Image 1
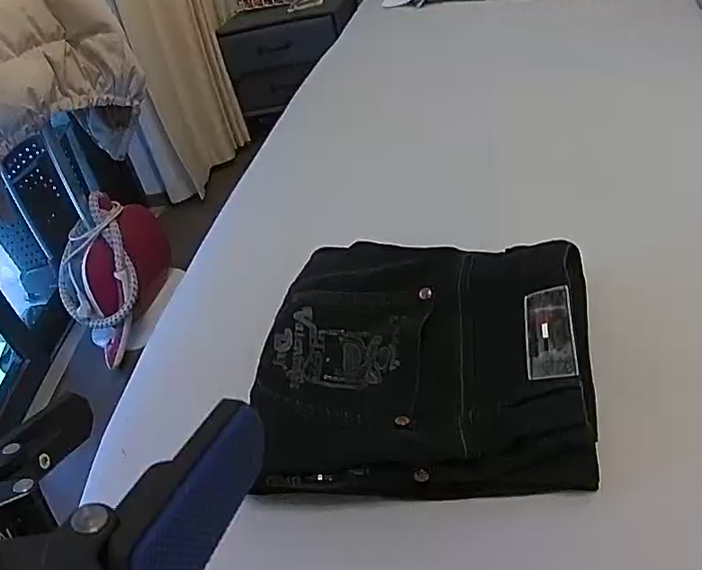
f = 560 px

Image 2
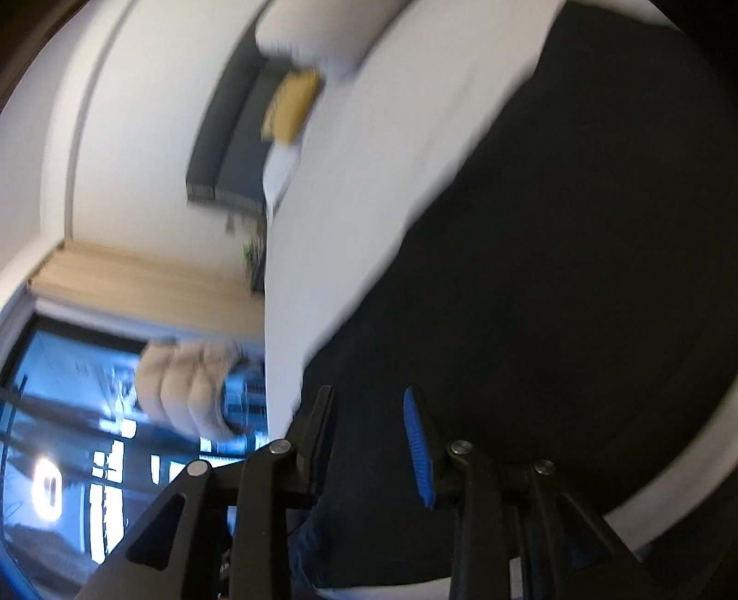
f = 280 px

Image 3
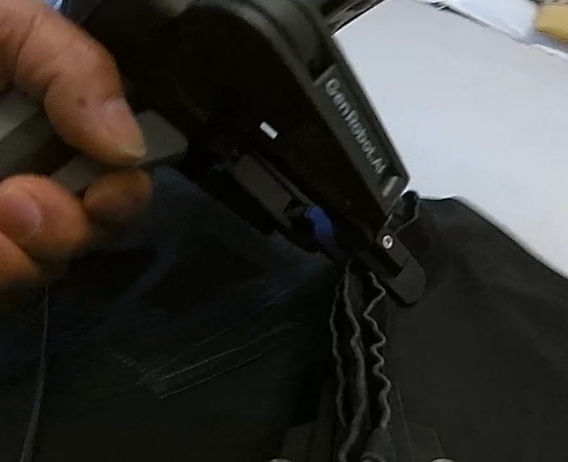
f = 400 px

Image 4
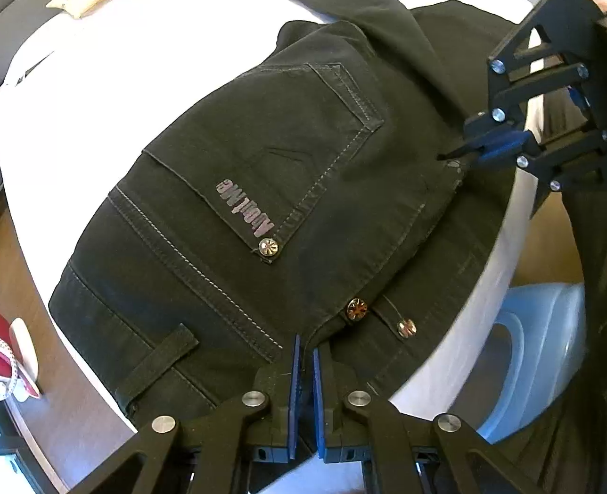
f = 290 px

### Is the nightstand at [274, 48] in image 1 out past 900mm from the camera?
Yes

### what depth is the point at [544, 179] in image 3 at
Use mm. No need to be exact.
Approx. 381mm

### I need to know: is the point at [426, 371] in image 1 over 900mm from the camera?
No

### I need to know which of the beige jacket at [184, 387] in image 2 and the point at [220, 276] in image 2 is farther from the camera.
The point at [220, 276] in image 2

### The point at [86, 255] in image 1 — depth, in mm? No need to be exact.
Approx. 1438mm

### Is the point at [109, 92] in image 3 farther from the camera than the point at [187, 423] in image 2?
No

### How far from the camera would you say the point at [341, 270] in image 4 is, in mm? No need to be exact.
Approx. 149mm

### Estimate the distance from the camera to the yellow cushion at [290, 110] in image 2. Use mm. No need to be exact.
Approx. 1186mm

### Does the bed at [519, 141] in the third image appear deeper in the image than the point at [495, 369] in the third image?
Yes

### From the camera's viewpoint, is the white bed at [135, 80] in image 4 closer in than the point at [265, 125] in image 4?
No

